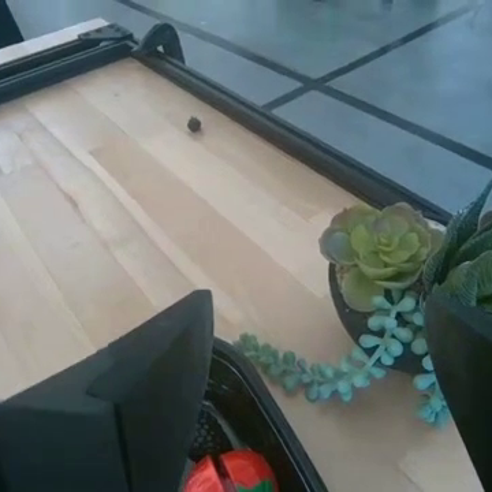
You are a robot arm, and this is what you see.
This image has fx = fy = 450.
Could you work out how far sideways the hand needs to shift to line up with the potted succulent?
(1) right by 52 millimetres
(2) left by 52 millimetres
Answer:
1
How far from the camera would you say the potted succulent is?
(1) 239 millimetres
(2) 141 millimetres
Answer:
1
